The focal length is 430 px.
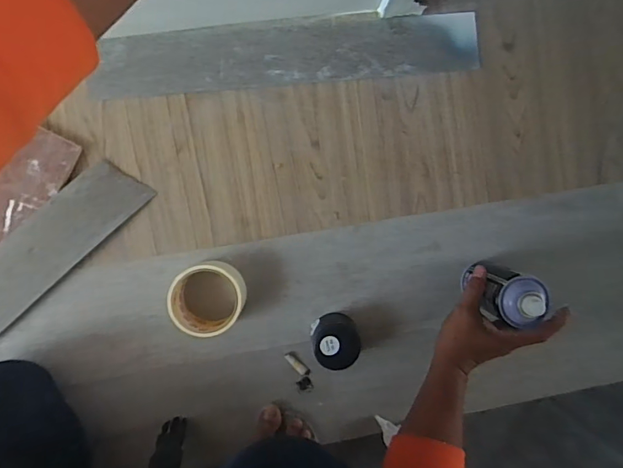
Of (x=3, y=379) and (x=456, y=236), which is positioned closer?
(x=3, y=379)

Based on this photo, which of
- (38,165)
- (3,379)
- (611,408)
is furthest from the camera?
(611,408)

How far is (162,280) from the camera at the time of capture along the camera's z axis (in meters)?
0.611

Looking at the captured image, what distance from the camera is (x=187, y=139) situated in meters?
0.595

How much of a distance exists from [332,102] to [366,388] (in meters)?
0.411

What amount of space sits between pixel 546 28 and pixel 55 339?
2.623 feet

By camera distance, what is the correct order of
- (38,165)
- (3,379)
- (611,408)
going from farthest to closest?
1. (611,408)
2. (38,165)
3. (3,379)

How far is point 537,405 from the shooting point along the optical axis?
0.629m

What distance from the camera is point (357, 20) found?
0.580 m

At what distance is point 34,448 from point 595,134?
0.816 m

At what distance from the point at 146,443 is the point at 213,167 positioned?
383 millimetres

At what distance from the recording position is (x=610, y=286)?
0.772 metres

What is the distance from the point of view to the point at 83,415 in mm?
622

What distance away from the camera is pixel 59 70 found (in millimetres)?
222

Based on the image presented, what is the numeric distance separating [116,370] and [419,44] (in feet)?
2.011

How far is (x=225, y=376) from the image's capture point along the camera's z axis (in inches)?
24.62

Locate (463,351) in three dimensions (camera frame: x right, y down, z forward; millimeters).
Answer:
(190, 146, 524)

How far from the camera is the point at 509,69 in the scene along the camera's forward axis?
0.591 m

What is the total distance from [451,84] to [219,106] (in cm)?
32.4

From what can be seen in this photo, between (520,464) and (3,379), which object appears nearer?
(3,379)

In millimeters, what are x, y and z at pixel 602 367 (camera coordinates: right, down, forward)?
(451, 206, 631)

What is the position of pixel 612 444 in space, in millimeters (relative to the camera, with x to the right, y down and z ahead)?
(466, 325, 632)

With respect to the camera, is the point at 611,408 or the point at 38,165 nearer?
the point at 38,165
